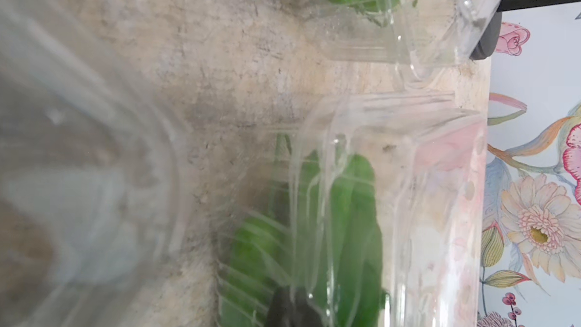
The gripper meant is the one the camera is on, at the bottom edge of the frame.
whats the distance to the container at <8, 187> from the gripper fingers about 8.2 cm
